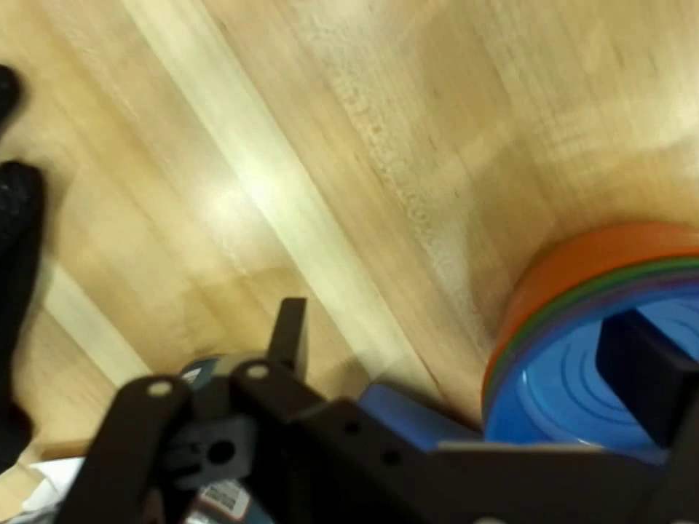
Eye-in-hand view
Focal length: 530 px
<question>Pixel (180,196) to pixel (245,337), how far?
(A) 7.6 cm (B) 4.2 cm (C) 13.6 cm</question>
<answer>A</answer>
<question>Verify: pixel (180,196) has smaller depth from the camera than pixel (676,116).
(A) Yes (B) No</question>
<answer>B</answer>
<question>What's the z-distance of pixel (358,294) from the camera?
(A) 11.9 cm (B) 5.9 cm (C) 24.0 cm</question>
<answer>C</answer>
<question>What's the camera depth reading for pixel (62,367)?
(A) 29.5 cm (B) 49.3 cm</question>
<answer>A</answer>
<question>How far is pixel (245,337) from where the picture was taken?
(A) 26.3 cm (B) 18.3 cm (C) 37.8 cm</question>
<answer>A</answer>
